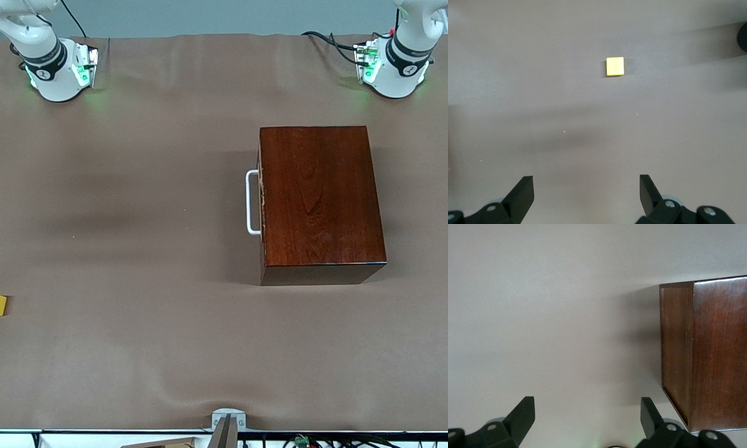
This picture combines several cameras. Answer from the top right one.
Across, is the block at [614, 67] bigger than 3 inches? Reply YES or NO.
NO
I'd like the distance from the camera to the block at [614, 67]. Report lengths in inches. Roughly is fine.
The camera is 20 inches from the block at [614, 67].
